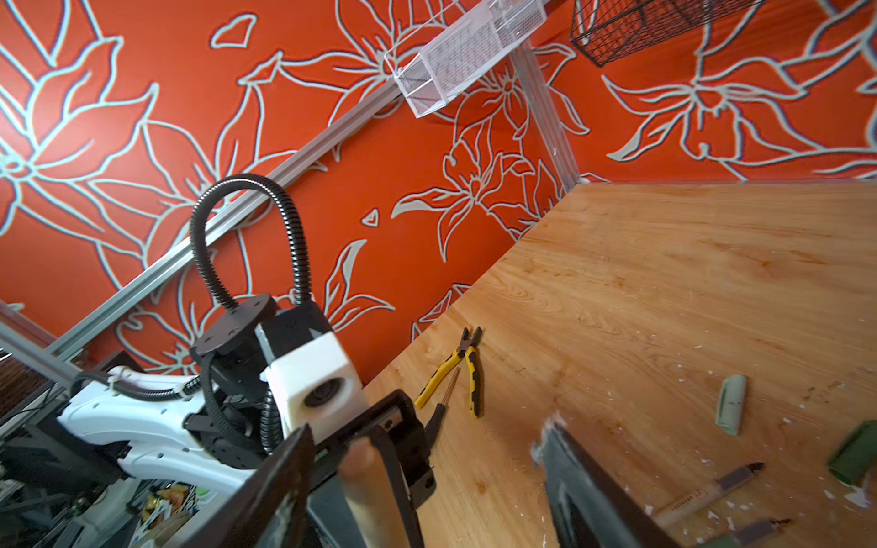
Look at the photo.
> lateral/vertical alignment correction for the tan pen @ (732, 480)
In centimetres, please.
26.4 to the right; 18.7 down
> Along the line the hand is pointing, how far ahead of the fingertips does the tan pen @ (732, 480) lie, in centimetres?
9.3
